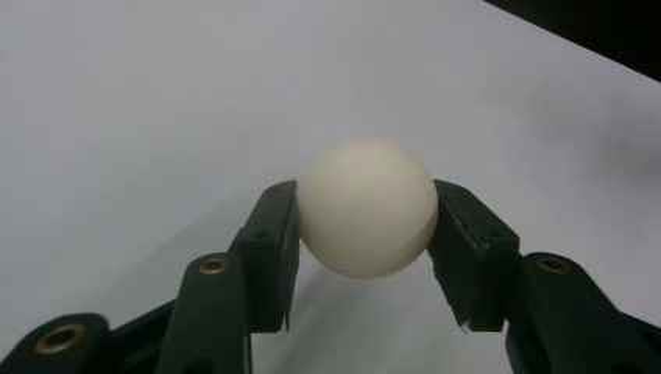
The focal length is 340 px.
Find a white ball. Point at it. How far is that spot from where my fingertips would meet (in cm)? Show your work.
Where the fingertips would meet: at (359, 209), depth ≈ 11.4 cm
White ball: at (365, 190), depth ≈ 6.9 cm
Ahead = object depth - fingertip depth = 6.9 - 11.4 = -4.5 cm
Right of the fingertips ≈ -0.3 cm
Down from the fingertips ≈ -0.7 cm
Total distance = √(ahead² + right² + down²) = √((-4.5)² + (-0.3)² + (-0.7)²) = 4.6 cm
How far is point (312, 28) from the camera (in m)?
0.27
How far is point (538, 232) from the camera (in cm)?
18.2
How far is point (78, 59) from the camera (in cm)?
19.9
